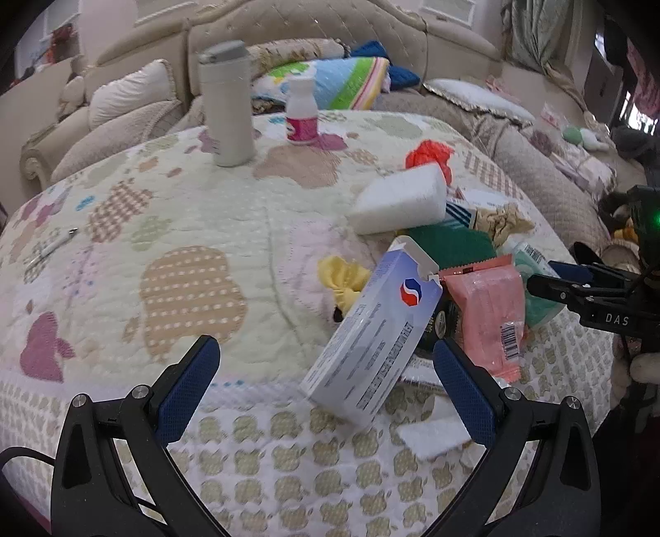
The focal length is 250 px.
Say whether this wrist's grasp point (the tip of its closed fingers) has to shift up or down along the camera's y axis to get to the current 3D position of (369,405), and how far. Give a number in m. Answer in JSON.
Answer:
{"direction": "down", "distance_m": 0.045}

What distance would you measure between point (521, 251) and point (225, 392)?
261 mm

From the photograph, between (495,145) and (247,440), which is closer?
(247,440)

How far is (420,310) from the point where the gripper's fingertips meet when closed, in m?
0.068

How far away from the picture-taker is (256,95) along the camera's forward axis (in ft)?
2.467

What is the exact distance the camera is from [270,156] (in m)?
0.330

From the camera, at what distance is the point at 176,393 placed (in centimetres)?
6.8

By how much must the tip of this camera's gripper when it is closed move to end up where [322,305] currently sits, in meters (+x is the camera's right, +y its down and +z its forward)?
(-0.003, -0.007, 0.067)

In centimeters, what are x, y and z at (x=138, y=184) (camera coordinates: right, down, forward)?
(-28.8, -13.1, 29.4)

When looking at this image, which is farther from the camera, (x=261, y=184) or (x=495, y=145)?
(x=495, y=145)

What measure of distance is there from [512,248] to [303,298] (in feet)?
0.841

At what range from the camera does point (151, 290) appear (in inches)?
7.61

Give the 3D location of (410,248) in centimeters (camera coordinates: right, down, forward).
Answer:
(5.7, -1.4, 16.7)

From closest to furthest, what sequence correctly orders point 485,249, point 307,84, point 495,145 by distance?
1. point 485,249
2. point 307,84
3. point 495,145

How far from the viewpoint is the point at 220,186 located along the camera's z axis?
0.285 m

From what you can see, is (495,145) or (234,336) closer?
(234,336)

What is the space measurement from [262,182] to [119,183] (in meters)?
0.268

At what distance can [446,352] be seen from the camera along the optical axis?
0.317 feet

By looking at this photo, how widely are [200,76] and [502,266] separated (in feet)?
1.215

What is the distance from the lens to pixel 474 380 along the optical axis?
0.074 meters

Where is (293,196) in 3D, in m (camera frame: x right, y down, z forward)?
(-0.038, -0.083, 0.276)

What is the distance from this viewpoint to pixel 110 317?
17.1 cm

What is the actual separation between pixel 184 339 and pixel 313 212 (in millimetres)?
174

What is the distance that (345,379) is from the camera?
0.427ft

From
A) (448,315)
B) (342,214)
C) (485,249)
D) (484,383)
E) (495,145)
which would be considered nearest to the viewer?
(484,383)

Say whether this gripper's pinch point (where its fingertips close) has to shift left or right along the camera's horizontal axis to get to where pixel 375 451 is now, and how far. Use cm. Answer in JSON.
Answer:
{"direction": "right", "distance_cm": 3.2}

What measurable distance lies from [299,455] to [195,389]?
0.301 ft
